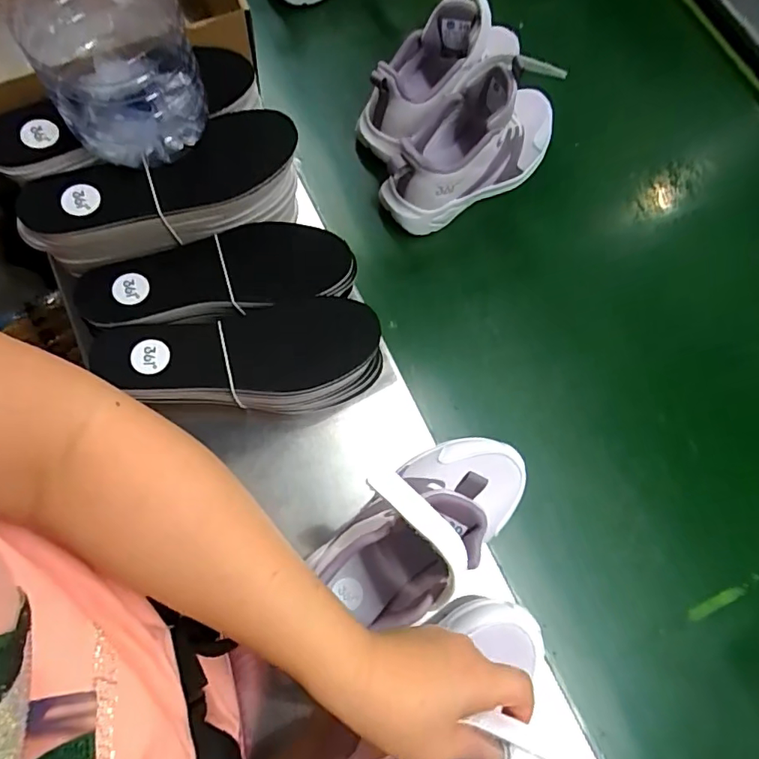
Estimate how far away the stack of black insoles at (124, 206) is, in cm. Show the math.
Edges: (17, 226), (295, 158)
Actual span parallel to the image plane ≈ 23.0 cm
Span in the image = √((295 - 17)² + (226 - 158)²) = 286 px
Focal length ≈ 520 px
Distance = focal length · actual span / span in the image = 520 · 23.0 / 286 = 41.8 cm
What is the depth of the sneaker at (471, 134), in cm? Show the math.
Edges: (560, 68), (402, 228)
Actual span parallel to the image plane ≈ 20.9 cm
Span in the image = √((560 - 402)² + (228 - 68)²) = 225 px
Distance = focal length · actual span / span in the image = 520 · 20.9 / 225 = 48.3 cm
